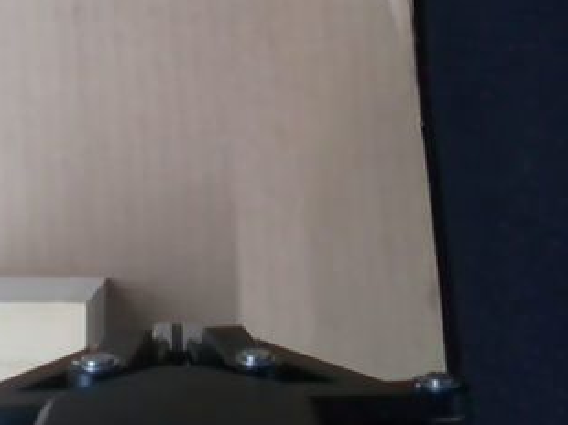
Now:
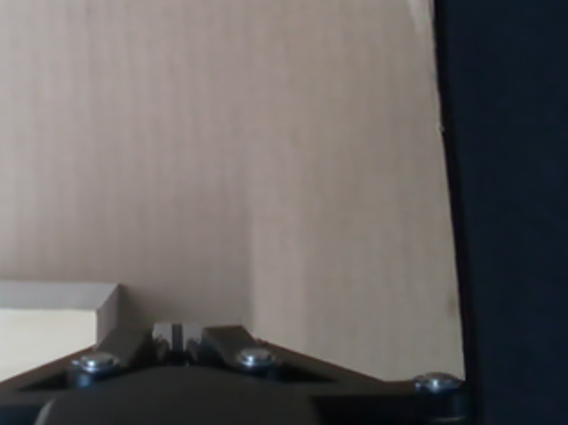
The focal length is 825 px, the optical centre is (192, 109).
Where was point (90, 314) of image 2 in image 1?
[80, 307]
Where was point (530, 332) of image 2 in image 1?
[509, 321]
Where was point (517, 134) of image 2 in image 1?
[496, 129]
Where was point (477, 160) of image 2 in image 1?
[457, 154]
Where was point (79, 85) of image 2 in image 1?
[67, 82]
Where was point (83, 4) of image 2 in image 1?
[70, 3]
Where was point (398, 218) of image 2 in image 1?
[380, 212]
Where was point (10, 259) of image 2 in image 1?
[0, 254]
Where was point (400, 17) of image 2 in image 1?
[381, 15]
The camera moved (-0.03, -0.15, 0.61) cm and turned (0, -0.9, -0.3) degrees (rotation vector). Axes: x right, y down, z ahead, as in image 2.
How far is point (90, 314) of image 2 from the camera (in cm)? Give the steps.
Same point in image 1: (80, 307)
Lens distortion: small
Corrected for the turn = (80, 307) rotated by (0, 0.9, 0.3) degrees = (92, 306)
Parallax in y = 306 - 314 = -8 px, too small to triangulate
Depth ≈ 26.0 cm
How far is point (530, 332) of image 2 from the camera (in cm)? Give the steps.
Same point in image 1: (509, 321)
Lens distortion: small
Corrected for the turn = (509, 321) rotated by (0, 0.9, 0.3) degrees = (523, 324)
Parallax in y = 324 - 332 = -8 px, too small to triangulate
Depth ≈ 31.9 cm
